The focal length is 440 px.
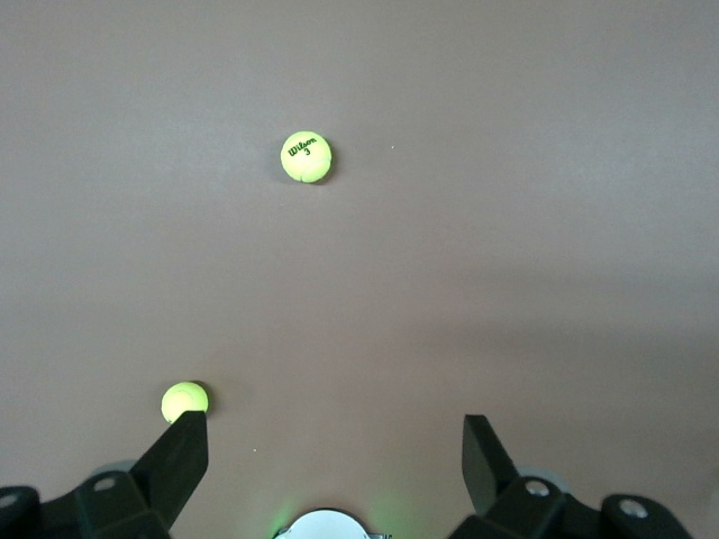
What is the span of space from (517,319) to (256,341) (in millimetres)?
407

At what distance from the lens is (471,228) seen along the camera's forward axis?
0.647 m

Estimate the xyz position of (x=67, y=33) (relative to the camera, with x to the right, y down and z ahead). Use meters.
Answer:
(-0.420, -0.344, 0.615)

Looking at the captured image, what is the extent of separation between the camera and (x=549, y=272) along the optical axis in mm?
655

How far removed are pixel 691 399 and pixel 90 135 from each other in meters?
1.007

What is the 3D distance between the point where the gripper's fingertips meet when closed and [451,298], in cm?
52.3

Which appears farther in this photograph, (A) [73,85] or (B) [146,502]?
(A) [73,85]

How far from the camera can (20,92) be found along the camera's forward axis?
24.82 inches

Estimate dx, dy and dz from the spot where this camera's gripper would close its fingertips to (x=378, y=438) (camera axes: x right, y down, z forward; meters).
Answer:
(0.035, 0.206, 0.545)

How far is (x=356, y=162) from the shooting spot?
63.5cm

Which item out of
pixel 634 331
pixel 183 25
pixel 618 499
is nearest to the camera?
pixel 618 499

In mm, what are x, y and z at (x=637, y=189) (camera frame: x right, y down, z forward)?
(402, -125, 632)

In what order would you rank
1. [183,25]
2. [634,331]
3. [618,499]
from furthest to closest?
[634,331] > [183,25] > [618,499]

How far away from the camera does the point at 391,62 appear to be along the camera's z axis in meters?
0.610

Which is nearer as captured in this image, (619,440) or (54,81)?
(54,81)

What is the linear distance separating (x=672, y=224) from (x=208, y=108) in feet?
2.304

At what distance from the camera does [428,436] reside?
706mm

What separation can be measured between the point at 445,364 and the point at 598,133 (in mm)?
407

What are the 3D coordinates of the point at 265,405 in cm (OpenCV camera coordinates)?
(-15.8, 21.3, 70.4)

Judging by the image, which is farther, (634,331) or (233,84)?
(634,331)

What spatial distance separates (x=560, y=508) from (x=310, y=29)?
653 millimetres

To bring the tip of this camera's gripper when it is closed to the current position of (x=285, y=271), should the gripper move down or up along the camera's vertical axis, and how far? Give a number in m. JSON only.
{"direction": "up", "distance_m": 0.067}

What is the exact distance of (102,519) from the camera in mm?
96

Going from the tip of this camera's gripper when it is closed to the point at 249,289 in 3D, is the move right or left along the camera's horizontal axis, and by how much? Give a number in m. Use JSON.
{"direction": "left", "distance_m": 0.164}

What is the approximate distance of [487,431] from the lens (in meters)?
0.136

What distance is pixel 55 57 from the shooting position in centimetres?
62.1

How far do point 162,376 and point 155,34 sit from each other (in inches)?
20.27
